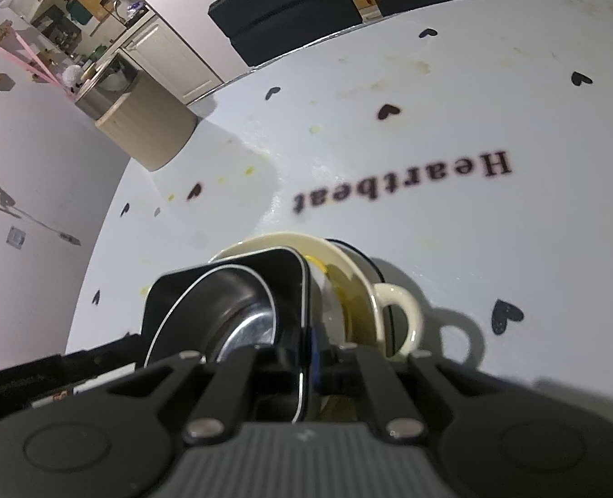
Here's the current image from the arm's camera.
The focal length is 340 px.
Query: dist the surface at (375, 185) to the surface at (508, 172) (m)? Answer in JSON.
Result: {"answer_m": 0.122}
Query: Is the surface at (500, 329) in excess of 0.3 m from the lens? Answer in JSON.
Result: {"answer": false}
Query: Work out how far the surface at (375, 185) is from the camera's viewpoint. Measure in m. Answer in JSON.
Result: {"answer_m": 0.301}
